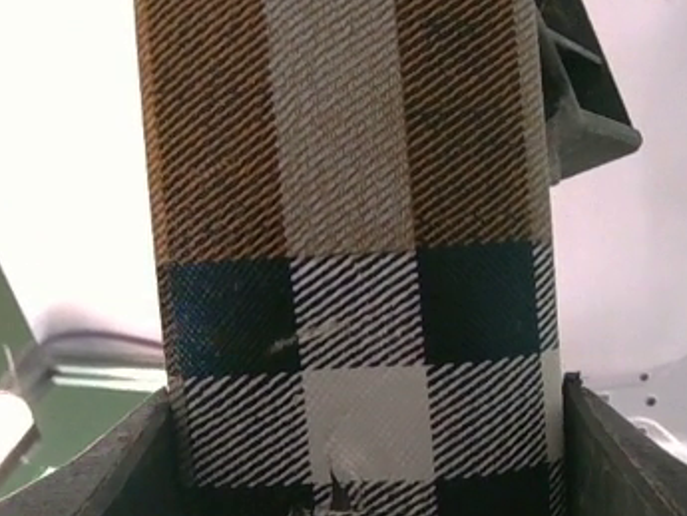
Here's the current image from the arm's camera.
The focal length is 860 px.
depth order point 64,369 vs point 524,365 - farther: point 64,369
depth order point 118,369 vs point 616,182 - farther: point 118,369
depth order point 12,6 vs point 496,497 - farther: point 12,6
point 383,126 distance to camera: 117 mm
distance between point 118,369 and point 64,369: 82 mm
